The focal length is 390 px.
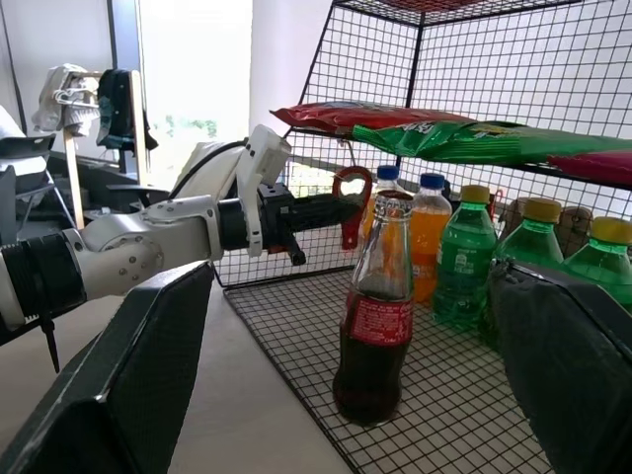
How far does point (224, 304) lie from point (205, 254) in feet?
0.453

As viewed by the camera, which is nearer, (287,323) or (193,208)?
(193,208)

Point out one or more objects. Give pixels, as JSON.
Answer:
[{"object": "red bottle opener", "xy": [352, 188]}]

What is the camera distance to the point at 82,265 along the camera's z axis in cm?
28.1

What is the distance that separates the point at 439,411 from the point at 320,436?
10.8 centimetres

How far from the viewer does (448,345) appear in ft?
1.382

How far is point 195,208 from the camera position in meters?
0.335

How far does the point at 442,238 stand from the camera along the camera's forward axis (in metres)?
0.430

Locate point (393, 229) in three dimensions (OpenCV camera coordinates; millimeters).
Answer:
(60, -5, 286)

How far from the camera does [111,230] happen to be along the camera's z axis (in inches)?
11.64

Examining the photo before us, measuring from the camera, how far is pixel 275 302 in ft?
1.574

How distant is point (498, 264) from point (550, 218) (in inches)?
12.60

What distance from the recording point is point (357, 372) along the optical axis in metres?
0.304

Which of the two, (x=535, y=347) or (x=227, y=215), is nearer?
(x=535, y=347)

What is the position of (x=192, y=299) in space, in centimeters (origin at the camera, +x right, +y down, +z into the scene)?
(-2.6, 1.4, 8.6)

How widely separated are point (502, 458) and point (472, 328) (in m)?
0.174

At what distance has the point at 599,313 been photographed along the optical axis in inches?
2.61

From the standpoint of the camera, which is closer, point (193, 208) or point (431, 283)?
point (193, 208)
